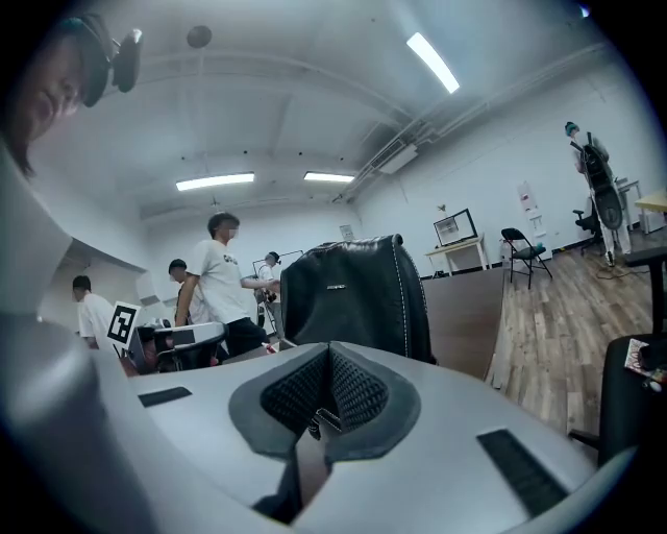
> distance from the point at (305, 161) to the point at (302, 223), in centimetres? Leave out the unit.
167.9
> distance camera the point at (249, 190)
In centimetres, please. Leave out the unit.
327.8
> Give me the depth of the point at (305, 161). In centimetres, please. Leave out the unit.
316.2
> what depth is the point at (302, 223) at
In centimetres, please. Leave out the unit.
433.4
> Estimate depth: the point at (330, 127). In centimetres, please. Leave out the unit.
250.9
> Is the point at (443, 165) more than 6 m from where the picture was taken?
Nope.
